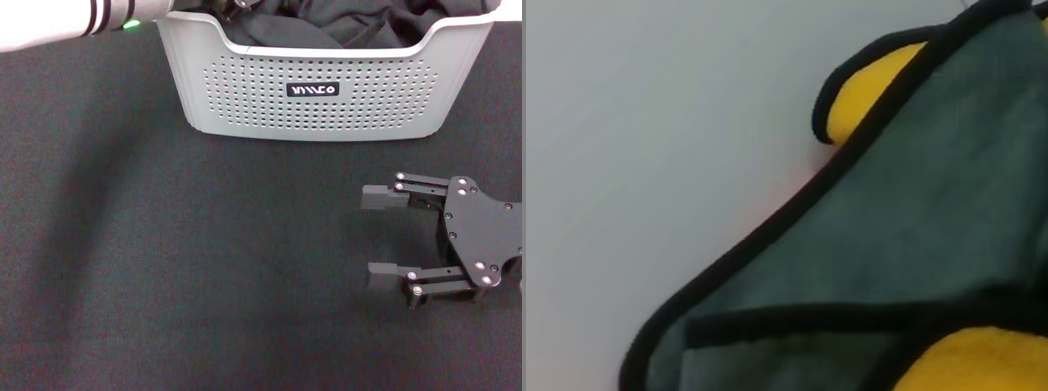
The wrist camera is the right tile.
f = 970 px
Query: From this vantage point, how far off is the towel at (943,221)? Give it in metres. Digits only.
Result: 0.320
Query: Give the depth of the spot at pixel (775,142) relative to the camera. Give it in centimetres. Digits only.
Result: 36.4
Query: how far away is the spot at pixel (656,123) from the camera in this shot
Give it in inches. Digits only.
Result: 13.2
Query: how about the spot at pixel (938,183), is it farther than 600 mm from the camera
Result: Nope.
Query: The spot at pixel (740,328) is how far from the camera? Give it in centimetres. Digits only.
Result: 29.6
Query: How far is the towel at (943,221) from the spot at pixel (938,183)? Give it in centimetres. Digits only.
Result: 1.4
